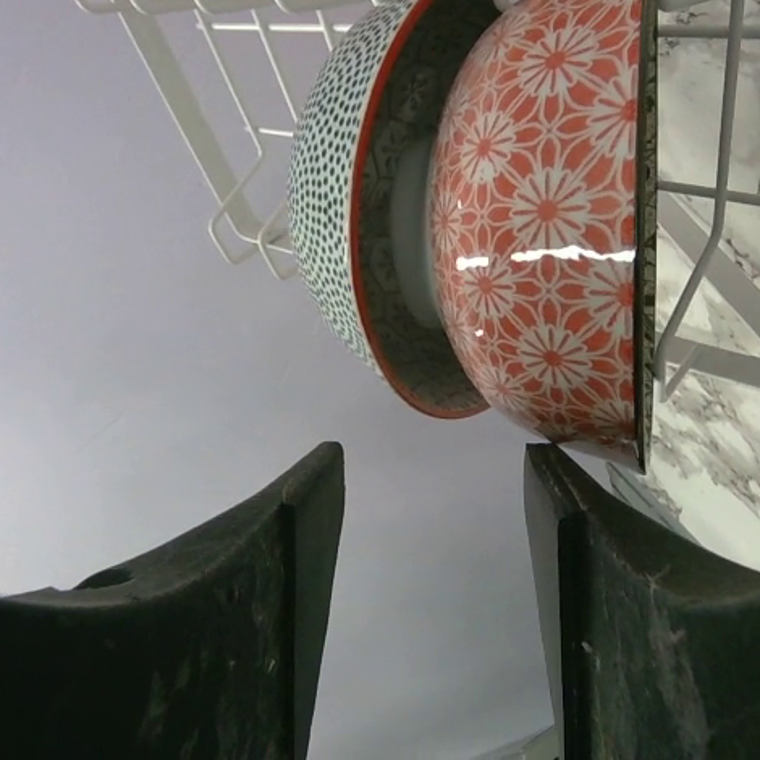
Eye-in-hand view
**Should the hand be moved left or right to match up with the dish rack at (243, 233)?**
The dish rack at (243, 233)? left.

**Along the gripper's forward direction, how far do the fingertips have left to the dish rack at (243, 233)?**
The dish rack at (243, 233) is 19.0 cm ahead.

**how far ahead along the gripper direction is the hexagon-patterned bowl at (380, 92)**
Still 3.7 cm.

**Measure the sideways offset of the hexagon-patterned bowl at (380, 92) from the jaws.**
Just about 0.8 cm left.

